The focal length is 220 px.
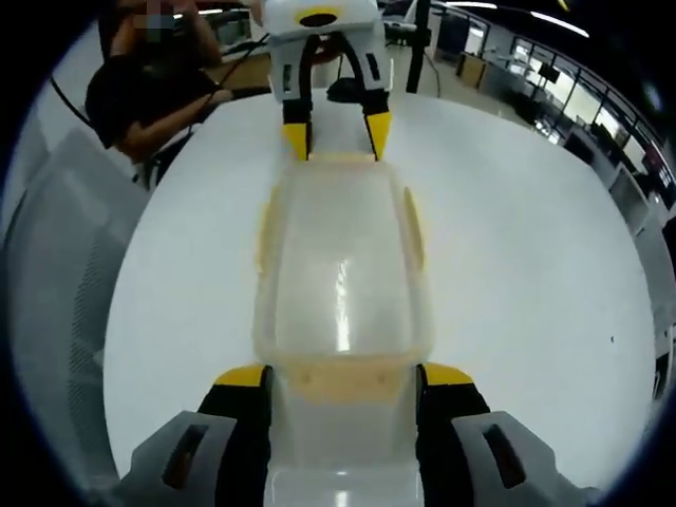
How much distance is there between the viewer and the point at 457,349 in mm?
126

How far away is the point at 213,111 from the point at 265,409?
46.8 cm

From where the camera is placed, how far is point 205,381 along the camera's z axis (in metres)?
0.111

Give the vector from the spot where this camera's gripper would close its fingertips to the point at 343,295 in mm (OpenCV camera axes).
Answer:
(-9, -33, 16)

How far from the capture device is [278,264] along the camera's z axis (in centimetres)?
15.4

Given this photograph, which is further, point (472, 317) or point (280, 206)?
point (280, 206)

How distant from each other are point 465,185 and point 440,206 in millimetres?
55

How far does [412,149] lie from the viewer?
22.7cm

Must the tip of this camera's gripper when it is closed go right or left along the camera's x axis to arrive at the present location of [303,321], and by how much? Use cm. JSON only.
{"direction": "left", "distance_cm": 3.4}

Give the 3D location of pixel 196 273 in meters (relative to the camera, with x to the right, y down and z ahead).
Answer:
(-0.112, 0.010, 0.149)

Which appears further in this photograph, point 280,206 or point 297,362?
point 280,206

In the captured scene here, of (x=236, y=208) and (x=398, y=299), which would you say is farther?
(x=236, y=208)

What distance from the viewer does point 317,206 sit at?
7.05 inches

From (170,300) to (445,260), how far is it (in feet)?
0.710

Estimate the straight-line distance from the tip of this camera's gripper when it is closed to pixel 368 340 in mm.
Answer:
8

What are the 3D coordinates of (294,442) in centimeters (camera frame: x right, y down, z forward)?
(-2.7, 10.7, 9.8)

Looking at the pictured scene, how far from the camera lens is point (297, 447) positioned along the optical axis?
9.6 centimetres

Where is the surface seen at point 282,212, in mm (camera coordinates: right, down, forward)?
(-47, -39, 176)

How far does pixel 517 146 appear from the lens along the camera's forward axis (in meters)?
0.277

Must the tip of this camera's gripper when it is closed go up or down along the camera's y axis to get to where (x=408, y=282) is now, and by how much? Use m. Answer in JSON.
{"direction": "up", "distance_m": 0.040}

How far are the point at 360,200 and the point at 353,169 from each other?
1.65 inches

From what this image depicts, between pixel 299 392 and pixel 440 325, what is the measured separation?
99 millimetres

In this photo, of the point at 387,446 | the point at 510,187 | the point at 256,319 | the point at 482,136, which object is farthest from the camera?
the point at 482,136

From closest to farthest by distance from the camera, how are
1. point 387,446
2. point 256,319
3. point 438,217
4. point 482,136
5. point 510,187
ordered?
point 387,446 < point 256,319 < point 438,217 < point 510,187 < point 482,136

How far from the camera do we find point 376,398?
11.2 centimetres

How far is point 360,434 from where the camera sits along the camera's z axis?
10.1 centimetres

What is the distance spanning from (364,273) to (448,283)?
0.062m
